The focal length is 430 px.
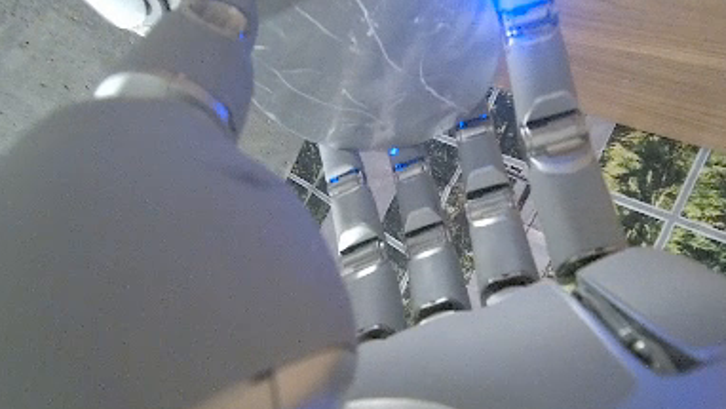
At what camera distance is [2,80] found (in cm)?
78.5

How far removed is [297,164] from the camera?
1.063 meters

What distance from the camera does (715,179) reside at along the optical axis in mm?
440

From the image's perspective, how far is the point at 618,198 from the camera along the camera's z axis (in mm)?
508

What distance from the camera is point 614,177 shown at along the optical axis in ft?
1.706

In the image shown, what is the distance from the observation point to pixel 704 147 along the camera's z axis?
0.456 m

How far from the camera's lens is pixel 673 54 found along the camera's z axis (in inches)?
14.03

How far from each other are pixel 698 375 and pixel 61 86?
0.975 meters

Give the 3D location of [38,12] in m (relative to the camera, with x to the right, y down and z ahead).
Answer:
(-0.519, -0.287, 0.786)

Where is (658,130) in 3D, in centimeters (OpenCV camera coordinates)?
(37.0, -8.5, 48.5)

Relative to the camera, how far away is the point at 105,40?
0.836 m

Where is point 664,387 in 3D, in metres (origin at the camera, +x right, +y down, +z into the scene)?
(0.040, 0.022, 0.051)

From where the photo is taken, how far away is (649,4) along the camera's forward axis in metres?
0.327
